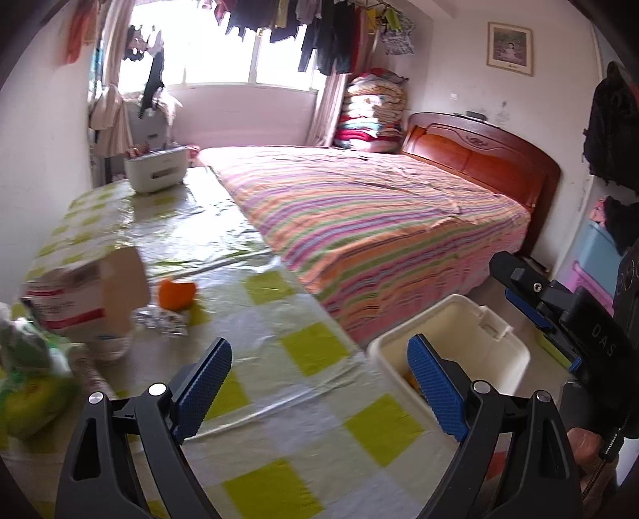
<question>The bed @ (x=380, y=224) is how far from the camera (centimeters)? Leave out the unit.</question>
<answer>53.1</answer>
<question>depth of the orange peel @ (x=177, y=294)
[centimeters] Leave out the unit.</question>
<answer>25.1</answer>
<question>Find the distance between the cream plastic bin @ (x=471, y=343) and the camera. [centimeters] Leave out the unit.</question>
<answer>33.3</answer>
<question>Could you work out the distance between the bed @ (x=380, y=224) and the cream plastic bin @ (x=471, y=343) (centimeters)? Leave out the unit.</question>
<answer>31.9</answer>
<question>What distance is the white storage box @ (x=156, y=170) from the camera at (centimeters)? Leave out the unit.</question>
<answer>55.1</answer>
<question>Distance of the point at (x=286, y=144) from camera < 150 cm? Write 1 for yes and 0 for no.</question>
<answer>0</answer>
